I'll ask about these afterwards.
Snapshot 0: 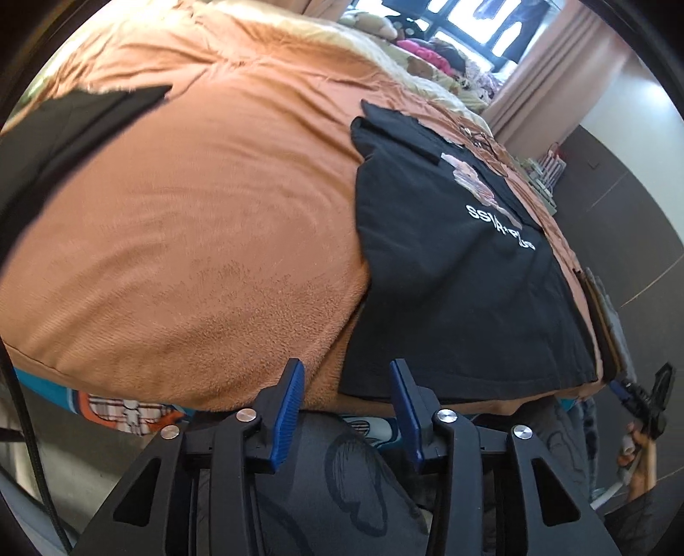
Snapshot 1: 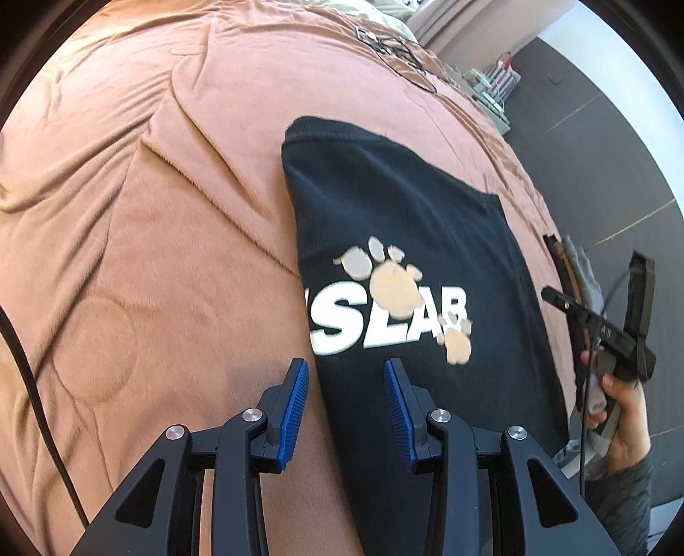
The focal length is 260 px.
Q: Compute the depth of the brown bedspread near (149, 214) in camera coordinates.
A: 11.1 cm
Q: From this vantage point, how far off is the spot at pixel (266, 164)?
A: 15.6 cm
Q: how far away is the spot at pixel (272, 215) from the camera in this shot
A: 14.6 cm
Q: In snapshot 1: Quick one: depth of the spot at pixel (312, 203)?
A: 14.2 cm
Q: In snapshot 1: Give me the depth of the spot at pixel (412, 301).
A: 15.0 cm
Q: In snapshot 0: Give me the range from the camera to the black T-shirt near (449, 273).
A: 21.6 cm
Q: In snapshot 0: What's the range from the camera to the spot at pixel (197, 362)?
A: 11.8 cm
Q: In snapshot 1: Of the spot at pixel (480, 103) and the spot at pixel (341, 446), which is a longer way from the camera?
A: The spot at pixel (480, 103)
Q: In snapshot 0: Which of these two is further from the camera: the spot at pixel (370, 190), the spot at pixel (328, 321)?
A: The spot at pixel (370, 190)
